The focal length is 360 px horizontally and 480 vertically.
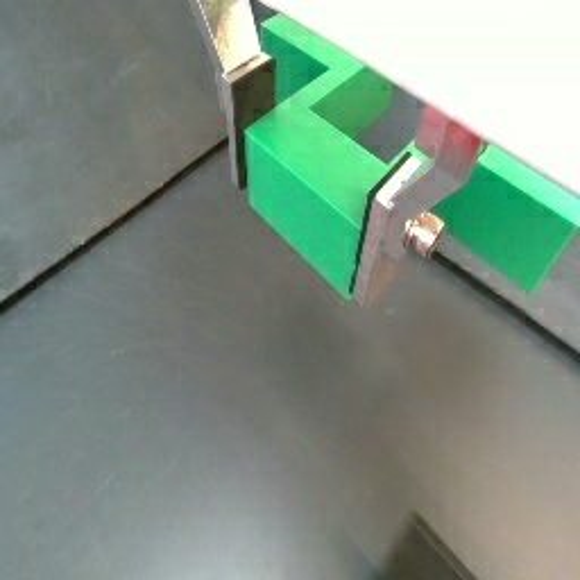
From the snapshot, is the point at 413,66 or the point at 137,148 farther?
the point at 137,148

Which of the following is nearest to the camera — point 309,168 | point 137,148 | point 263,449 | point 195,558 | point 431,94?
point 431,94

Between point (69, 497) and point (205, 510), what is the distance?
3.08 inches

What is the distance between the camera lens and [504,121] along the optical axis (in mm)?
64

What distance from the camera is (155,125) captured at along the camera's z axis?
0.315 m

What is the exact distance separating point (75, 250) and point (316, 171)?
0.790 ft

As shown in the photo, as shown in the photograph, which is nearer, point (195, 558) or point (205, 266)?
point (195, 558)

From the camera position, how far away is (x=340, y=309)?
0.256 meters

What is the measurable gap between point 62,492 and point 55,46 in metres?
0.246

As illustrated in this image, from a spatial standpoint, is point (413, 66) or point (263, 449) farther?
point (263, 449)

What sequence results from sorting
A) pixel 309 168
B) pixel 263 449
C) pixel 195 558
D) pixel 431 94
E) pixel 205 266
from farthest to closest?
pixel 205 266 > pixel 263 449 > pixel 195 558 > pixel 309 168 > pixel 431 94

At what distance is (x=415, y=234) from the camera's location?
4.28 inches

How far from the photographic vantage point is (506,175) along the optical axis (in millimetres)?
141

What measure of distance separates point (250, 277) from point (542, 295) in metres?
0.203

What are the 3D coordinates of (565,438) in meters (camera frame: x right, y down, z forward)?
(0.166, 0.064, 0.207)

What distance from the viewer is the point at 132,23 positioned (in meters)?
0.303

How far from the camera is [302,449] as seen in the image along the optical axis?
8.18 inches

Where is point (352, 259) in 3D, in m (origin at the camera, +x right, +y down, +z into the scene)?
(0.025, -0.009, 0.130)

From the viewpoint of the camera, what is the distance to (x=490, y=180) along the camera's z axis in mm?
143

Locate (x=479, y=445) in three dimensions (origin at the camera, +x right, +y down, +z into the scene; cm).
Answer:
(11.5, 6.7, 20.6)

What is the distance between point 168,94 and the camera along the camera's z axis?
321mm

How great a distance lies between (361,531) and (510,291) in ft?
0.531

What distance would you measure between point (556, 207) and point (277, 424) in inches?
6.26
